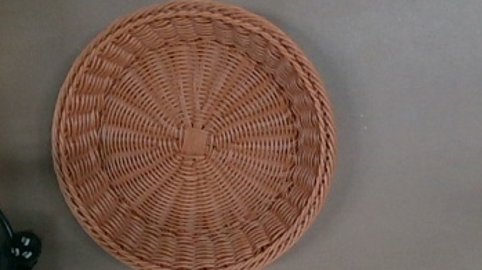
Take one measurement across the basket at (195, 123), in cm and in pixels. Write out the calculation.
Actual span ≈ 29.0 cm
Edges: (53, 141), (334, 141)
Span in the image = 334 − 53 = 281 px
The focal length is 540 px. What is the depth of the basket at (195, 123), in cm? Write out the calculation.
Distance from the camera = focal length × actual span ÷ span in the image = 540 × 29.0 ÷ 281 = 55.7 cm
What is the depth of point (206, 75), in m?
0.573
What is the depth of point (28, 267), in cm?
60.7
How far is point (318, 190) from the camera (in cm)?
54.9
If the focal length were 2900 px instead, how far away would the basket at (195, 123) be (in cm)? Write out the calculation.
Distance from the camera = focal length × actual span ÷ span in the image = 2900 × 29.0 ÷ 281 = 299.3 cm
